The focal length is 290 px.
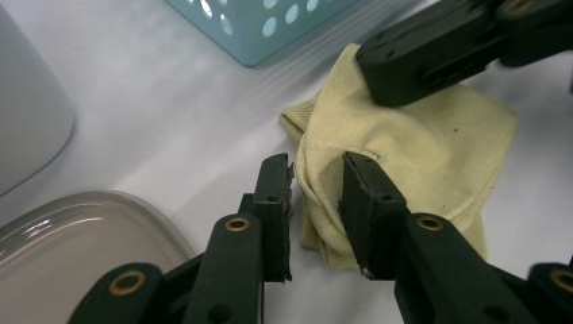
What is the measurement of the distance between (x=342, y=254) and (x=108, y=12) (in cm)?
18.2

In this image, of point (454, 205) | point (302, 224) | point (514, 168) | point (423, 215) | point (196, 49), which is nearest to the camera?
point (423, 215)

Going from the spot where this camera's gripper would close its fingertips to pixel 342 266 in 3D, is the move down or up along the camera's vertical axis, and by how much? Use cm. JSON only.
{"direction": "down", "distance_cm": 3.7}

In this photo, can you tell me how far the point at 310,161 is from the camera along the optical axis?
0.303 feet

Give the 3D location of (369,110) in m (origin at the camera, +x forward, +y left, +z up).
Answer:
(0.102, -0.028, 0.018)

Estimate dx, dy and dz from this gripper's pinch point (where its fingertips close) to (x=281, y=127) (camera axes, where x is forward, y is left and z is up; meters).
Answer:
(0.028, 0.013, 0.018)

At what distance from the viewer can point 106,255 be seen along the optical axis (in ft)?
0.346

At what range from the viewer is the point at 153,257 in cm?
10.6

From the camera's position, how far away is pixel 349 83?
4.10 inches

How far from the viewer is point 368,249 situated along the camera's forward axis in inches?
2.84

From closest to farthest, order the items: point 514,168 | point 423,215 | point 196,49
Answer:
point 423,215, point 514,168, point 196,49

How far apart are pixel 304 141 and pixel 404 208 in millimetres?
40

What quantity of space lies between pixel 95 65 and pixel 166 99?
0.044 meters

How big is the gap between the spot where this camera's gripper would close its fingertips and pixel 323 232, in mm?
29

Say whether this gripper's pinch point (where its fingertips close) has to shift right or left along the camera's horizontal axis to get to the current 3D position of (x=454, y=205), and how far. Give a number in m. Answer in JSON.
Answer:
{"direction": "right", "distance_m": 0.044}

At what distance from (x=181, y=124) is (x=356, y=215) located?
0.094 metres

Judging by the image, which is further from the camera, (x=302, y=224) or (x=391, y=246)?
(x=302, y=224)

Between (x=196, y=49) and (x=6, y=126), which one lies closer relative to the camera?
(x=6, y=126)

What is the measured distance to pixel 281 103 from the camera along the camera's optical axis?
14.6 cm

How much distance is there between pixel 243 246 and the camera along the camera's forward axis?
2.36 inches

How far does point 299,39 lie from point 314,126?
0.298 feet

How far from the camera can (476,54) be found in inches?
3.72

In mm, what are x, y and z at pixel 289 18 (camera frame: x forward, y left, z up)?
(145, -1, 72)

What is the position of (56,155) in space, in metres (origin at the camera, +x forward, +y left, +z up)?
(0.121, 0.097, 0.003)

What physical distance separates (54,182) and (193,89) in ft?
0.234

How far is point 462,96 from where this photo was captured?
0.113 m

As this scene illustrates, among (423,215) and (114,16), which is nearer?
(423,215)
